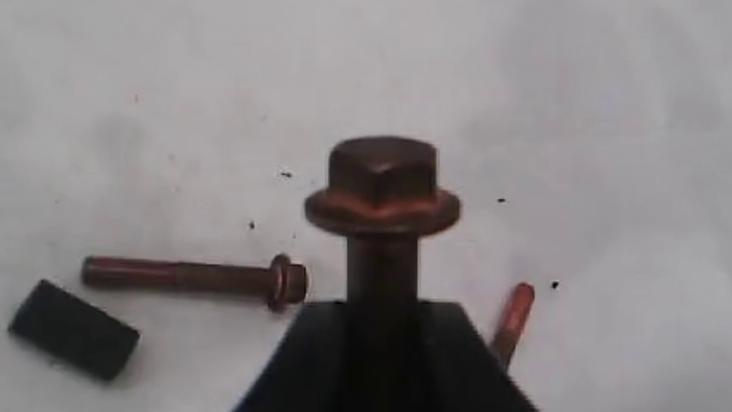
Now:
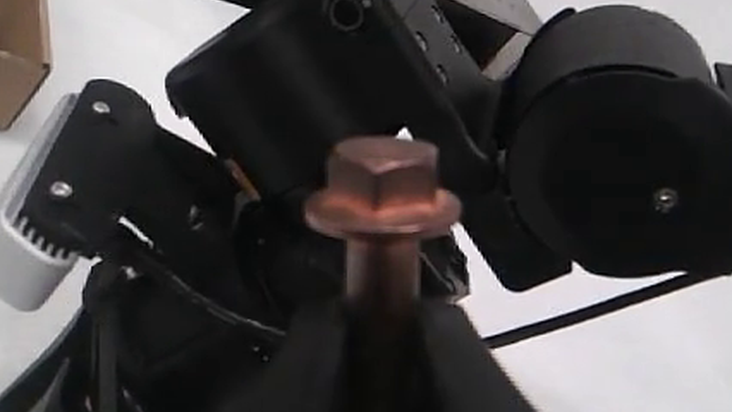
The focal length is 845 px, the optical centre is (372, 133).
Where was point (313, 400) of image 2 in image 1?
on the gripper
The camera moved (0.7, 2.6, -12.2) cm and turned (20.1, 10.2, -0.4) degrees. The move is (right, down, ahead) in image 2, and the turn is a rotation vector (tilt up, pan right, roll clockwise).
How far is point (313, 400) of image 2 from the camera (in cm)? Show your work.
Match in image 1: it moves with the camera, so can't triangulate
Estimated depth ≈ 8.8 cm
